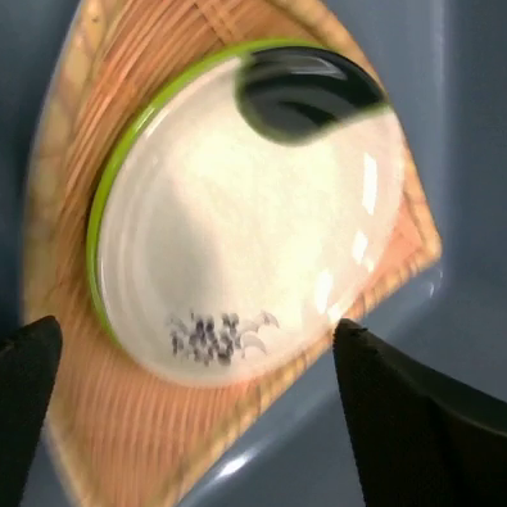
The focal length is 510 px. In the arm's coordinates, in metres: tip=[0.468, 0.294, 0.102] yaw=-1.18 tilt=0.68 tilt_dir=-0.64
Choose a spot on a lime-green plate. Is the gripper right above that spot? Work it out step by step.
Lime-green plate: pixel (105, 209)
Spot straight below the gripper: (98, 234)
Gap right in the image ≈ -0.006 m
Gap up in the image ≈ 0.024 m
Image right, in the arm's axes = (cos(yaw), sin(yaw)) = (cos(-1.18), sin(-1.18)) = (0.381, -0.925)
Image up, in the arm's axes = (-sin(yaw), cos(yaw)) = (0.925, 0.381)
Move = gap right × image right + gap up × image up = -0.006 × (0.381, -0.925) + 0.024 × (0.925, 0.381) = (0.020, 0.015) m
New position = tip + move = (0.468, 0.294) + (0.020, 0.015) = (0.488, 0.309) m
Length of the move = √(0.020² + 0.015²) = 0.025 m
Lined up (within 0.02 m)? 0.025 ≥ 0.02, so no
